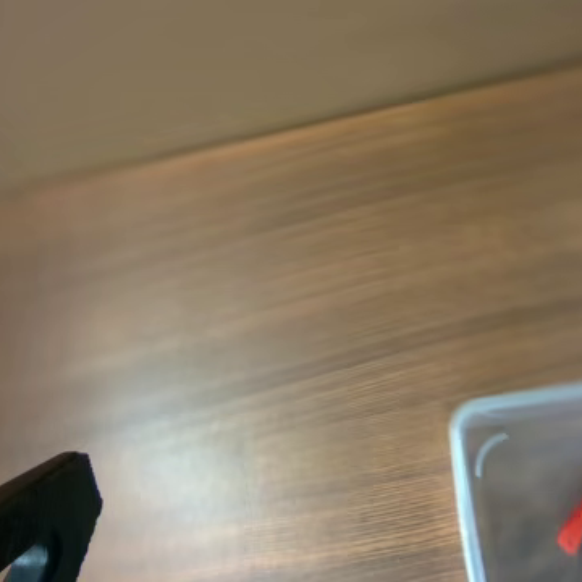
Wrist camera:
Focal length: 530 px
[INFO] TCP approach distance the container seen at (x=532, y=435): 23.6cm.
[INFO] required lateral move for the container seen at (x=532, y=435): Right.
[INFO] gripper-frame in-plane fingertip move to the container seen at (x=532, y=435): Right 13.8cm; down 19.8cm.
